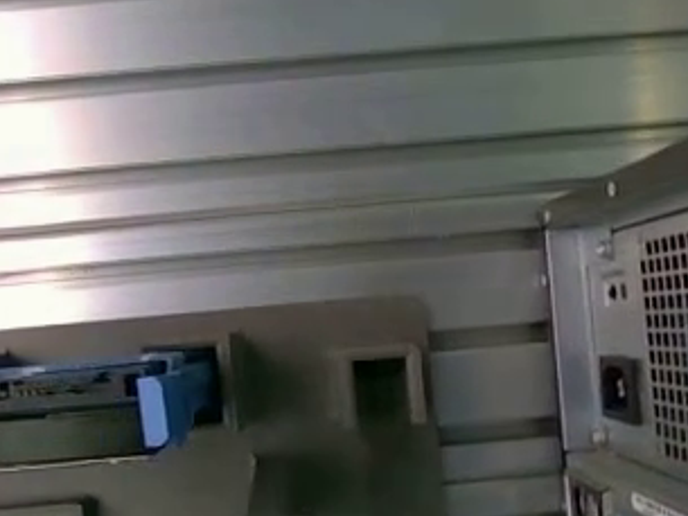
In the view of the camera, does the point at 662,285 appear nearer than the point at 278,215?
Yes

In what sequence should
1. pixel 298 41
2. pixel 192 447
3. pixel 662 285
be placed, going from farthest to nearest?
1. pixel 298 41
2. pixel 192 447
3. pixel 662 285

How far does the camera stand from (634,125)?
0.386 meters

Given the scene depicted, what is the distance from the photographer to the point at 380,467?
363 millimetres

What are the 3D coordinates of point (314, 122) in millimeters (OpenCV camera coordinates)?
(-13, -56, 377)

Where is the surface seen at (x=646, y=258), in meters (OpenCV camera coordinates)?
(0.102, 0.000, 0.308)

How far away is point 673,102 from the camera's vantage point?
1.274 ft

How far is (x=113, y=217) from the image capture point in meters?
0.369

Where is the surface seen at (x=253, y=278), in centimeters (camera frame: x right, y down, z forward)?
(-3.8, 0.9, 37.0)

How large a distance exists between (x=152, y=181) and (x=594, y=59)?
0.194m

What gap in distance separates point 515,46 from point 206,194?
0.145 m

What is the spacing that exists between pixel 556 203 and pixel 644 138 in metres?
0.062

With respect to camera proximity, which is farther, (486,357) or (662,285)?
(486,357)

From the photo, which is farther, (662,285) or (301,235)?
(301,235)

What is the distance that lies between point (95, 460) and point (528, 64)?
259 millimetres

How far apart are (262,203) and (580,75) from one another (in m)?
0.145

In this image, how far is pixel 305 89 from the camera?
37.8 cm

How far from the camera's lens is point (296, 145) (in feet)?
1.233

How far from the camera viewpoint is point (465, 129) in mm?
381

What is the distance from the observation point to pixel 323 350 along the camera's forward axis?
36.4 centimetres

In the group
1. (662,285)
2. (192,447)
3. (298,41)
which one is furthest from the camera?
(298,41)

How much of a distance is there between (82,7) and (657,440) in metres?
0.283

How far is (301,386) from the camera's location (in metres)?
0.362
